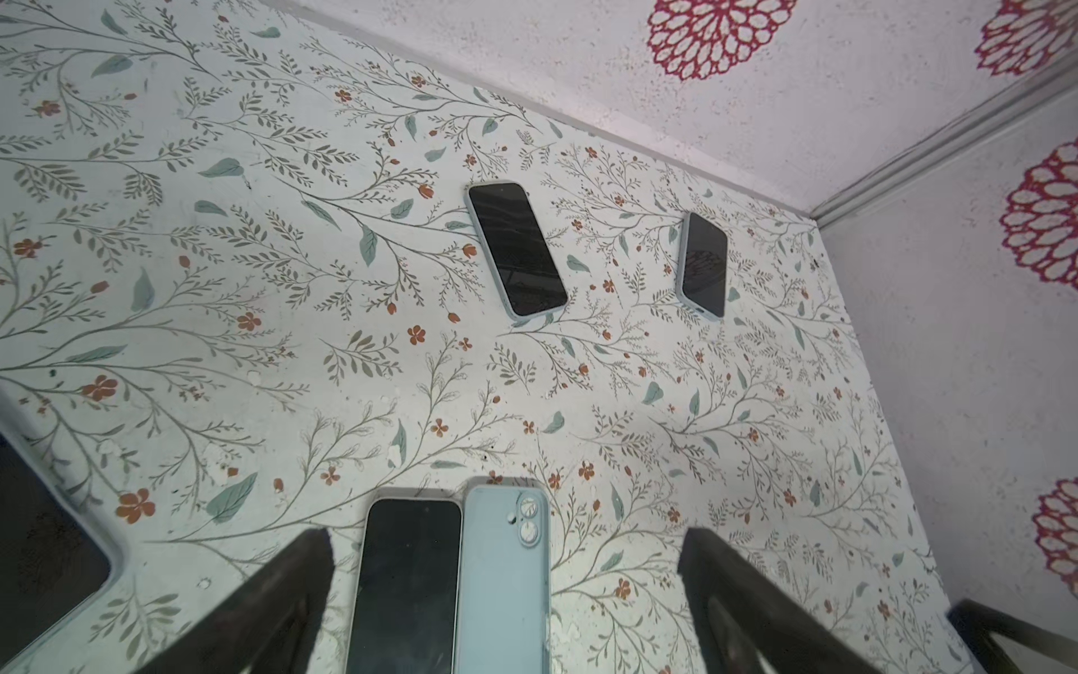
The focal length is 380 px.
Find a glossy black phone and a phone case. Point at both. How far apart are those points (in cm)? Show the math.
Glossy black phone: pixel (702, 270), depth ≈ 51.0 cm
Phone case: pixel (503, 607), depth ≈ 29.4 cm
Difference across the image ≈ 38.7 cm
Depth difference = 51.0 - 29.4 = 21.6 cm
Distance = √(difference across the image² + depth difference²) = √(38.7² + 21.6²) = 44.3 cm
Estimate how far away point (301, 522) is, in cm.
26.4
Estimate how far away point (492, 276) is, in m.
0.392
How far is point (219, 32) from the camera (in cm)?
36.8
